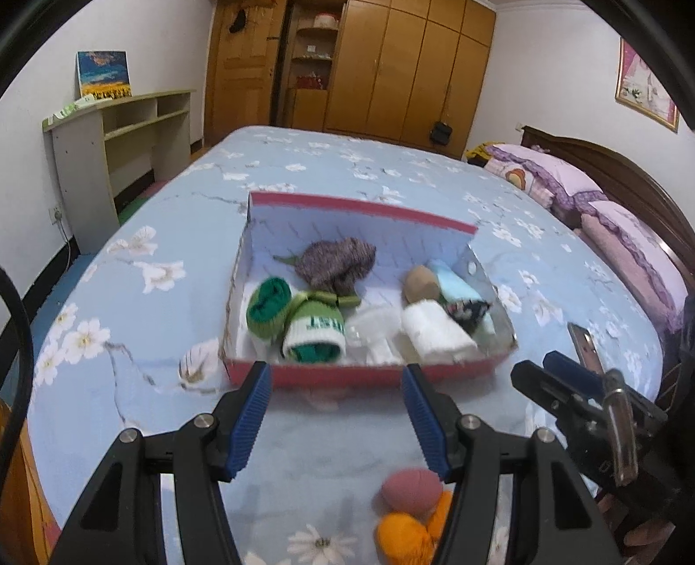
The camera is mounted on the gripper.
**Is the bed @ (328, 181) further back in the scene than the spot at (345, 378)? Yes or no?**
yes

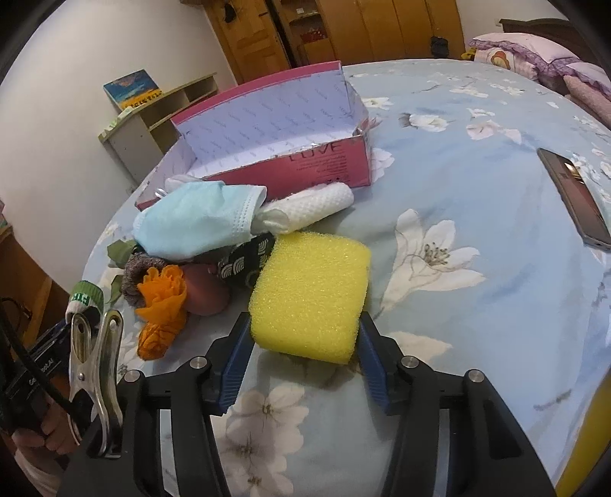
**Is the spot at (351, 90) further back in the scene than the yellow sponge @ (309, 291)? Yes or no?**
yes

